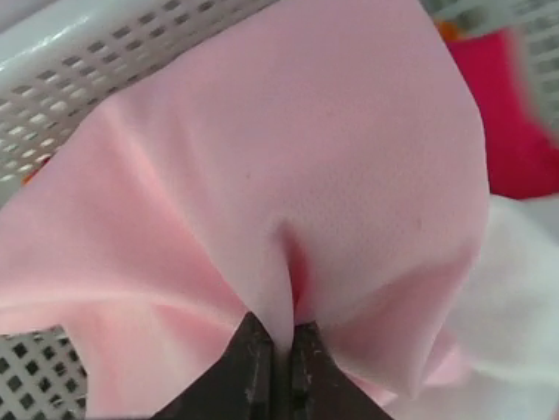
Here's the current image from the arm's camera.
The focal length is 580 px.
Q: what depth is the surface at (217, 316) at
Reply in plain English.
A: In camera coordinates, the surface at (217, 316) has a depth of 14.7 cm.
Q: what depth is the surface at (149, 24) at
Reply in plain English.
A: In camera coordinates, the surface at (149, 24) has a depth of 21.8 cm.
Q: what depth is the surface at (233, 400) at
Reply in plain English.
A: In camera coordinates, the surface at (233, 400) has a depth of 8.7 cm.
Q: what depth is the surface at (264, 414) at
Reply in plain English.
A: In camera coordinates, the surface at (264, 414) has a depth of 8.4 cm.
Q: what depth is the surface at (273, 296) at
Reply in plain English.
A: In camera coordinates, the surface at (273, 296) has a depth of 13.0 cm.
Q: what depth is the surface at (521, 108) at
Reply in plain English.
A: In camera coordinates, the surface at (521, 108) has a depth of 26.9 cm.
